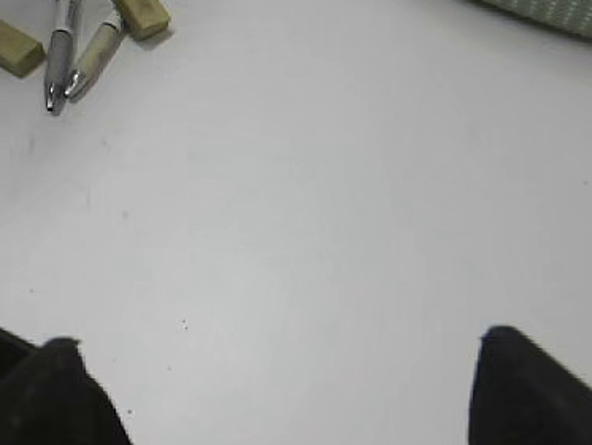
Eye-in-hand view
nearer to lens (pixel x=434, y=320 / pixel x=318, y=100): pixel x=434, y=320
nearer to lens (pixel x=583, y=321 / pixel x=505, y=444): pixel x=505, y=444
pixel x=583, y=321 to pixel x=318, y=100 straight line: 18.0 cm
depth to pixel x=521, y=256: 38.1 cm
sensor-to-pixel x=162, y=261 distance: 37.4 cm
